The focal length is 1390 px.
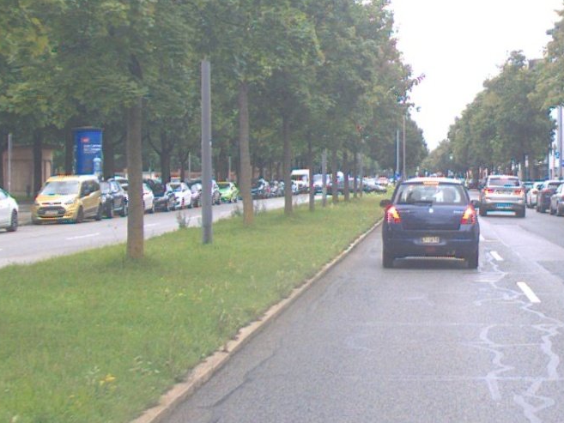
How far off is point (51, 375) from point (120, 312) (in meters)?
4.16

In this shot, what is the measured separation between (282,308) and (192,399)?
5753 millimetres

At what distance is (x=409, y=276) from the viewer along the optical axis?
21.3 m

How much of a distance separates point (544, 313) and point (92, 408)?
8.58 meters

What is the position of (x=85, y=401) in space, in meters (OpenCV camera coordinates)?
(-1.12, 1.04, 8.24)

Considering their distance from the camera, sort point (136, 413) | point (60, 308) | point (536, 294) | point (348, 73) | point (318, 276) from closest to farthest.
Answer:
point (136, 413) < point (60, 308) < point (536, 294) < point (318, 276) < point (348, 73)

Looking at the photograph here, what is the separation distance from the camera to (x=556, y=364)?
1130cm

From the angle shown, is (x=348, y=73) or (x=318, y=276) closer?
(x=318, y=276)

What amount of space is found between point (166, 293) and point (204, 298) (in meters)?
0.99

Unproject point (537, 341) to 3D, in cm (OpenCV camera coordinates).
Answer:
(239, 117, 1285)

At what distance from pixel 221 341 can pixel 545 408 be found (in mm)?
3427

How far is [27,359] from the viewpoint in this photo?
10.2m

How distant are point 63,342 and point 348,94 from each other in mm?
30428

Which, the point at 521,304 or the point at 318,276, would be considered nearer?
the point at 521,304

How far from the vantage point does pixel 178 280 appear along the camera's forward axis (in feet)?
58.0

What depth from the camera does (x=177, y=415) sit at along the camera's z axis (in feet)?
29.4

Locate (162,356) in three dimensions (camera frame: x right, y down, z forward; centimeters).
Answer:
(-84, 99, 1019)

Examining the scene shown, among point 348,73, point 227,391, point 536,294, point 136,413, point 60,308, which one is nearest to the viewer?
point 136,413

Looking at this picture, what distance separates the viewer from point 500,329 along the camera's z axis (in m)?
13.9

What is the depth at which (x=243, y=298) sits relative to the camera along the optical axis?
14.7 metres

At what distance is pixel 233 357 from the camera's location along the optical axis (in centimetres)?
1149

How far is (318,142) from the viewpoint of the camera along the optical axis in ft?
163

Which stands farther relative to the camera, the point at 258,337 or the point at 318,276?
the point at 318,276
